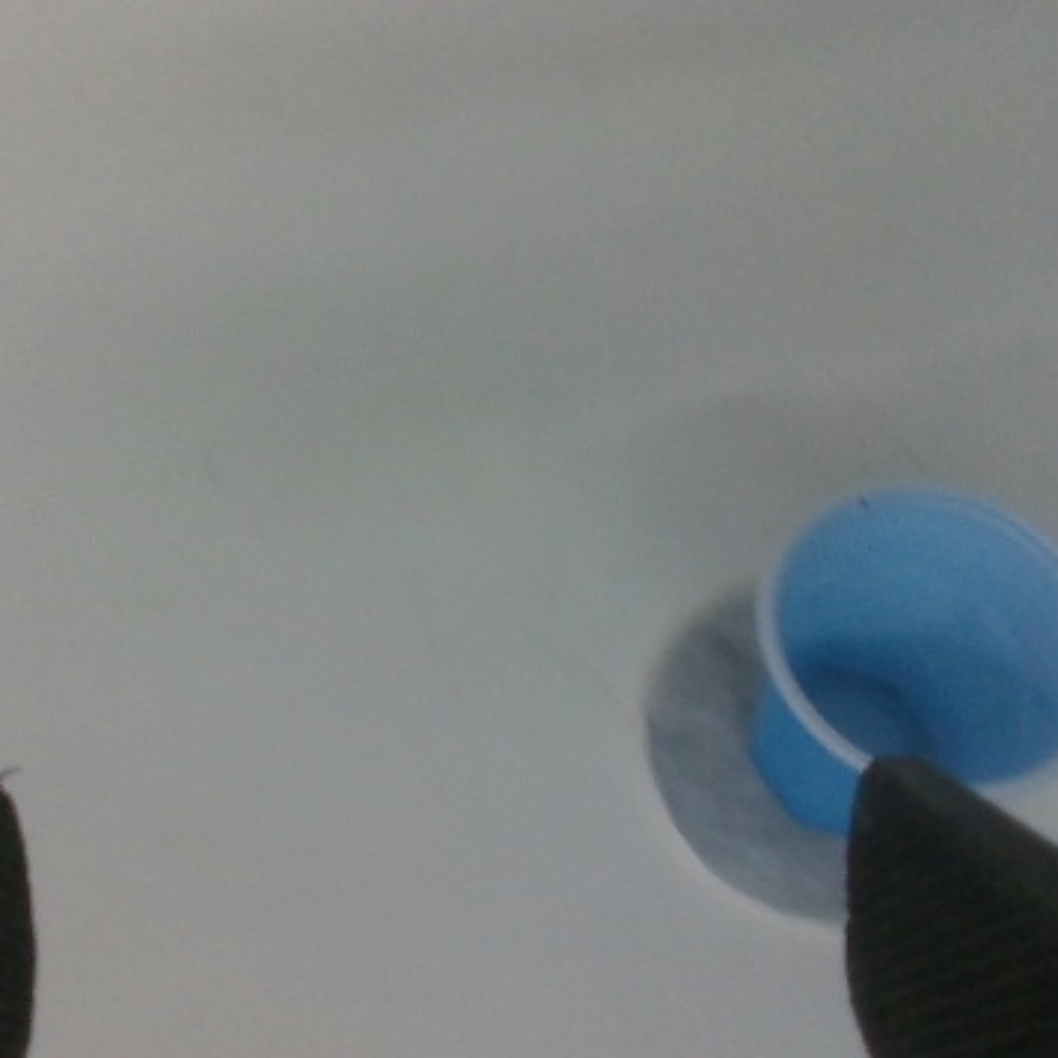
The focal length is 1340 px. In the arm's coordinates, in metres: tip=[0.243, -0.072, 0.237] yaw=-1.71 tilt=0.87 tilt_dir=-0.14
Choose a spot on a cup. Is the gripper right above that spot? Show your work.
Cup: pixel (931, 643)
Where the gripper would land: below the image
Gap right in the image ≈ 0.121 m
Gap up in the image ≈ 0.094 m
Image right, in the arm's axes = (cos(yaw), sin(yaw)) = (cos(-1.71), sin(-1.71)) = (-0.139, -0.990)
Image up, in the arm's axes = (-sin(yaw), cos(yaw)) = (0.990, -0.139)
Move = gap right × image right + gap up × image up = 0.121 × (-0.139, -0.990) + 0.094 × (0.990, -0.139) = (0.076, -0.133) m
New position = tip + move = (0.243, -0.072) + (0.076, -0.133) = (0.319, -0.205) m
Length of the move = √(0.076² + (-0.133)²) = 0.153 m
Lined up (within 0.02 m)? 0.153 ≥ 0.02, so no
